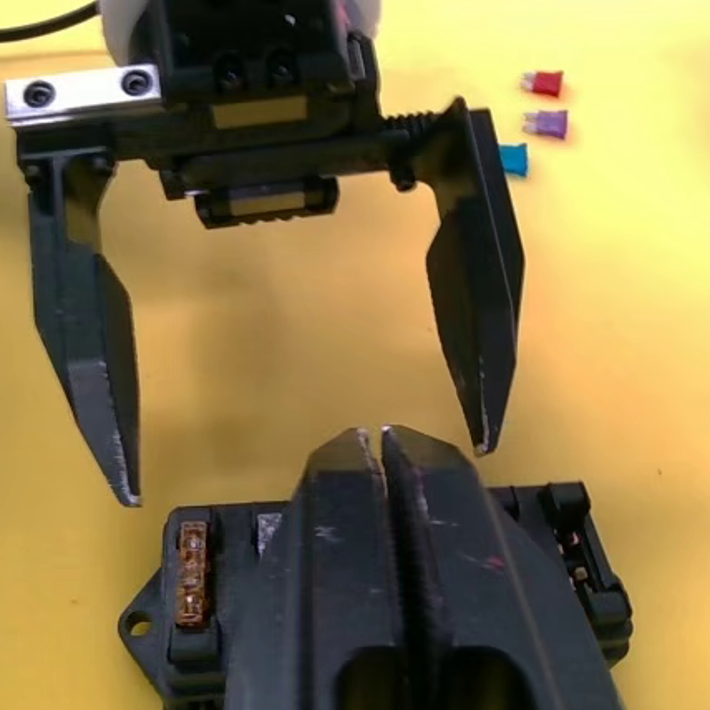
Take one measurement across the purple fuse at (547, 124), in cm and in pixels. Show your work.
True size ≈ 1.8 cm
Endpoints: (525, 124), (566, 124)
Apparent size = 566 - 525 = 41 px
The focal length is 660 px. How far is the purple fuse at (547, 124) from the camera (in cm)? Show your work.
Depth = focal length * true size / apparent size = 660 * 1.8 / 41 = 29.0 cm
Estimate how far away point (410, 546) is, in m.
0.07
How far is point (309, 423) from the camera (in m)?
0.18
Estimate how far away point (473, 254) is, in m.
0.14
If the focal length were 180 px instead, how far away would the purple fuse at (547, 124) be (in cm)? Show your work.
Depth = focal length * true size / apparent size = 180 * 1.8 / 41 = 7.9 cm
